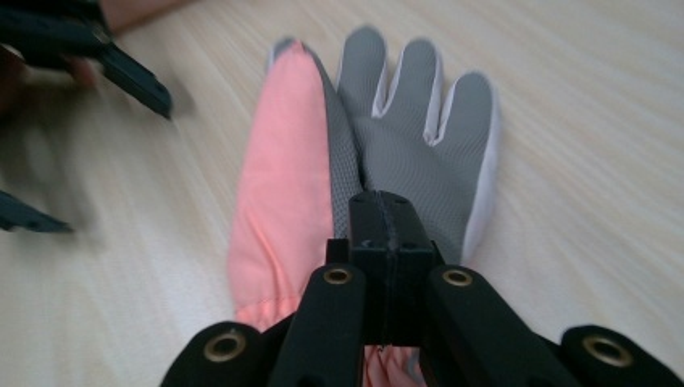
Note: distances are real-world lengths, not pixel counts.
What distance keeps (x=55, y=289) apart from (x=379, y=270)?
17.4 cm

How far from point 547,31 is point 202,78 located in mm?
212

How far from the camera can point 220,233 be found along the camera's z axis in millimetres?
170

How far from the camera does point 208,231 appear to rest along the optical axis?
0.171 m

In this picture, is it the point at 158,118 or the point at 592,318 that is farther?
the point at 158,118

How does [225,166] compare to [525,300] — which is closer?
[525,300]

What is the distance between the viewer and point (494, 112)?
0.573 feet

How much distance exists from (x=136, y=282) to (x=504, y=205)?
6.87 inches

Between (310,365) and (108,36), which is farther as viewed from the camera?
(108,36)

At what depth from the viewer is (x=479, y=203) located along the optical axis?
0.152 metres

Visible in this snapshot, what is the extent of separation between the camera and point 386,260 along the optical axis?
0.254 feet

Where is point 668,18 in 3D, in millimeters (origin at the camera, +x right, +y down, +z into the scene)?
(187, -100, 200)

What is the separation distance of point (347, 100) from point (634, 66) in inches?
6.10

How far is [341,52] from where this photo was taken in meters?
0.215

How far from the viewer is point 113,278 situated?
0.545 feet

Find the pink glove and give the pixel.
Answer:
(283, 218)

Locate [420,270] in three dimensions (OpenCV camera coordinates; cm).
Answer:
(1.7, 1.7, 7.8)

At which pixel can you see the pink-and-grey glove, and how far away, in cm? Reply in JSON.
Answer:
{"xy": [363, 162], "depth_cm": 16.9}

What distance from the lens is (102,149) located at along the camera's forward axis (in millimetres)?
206
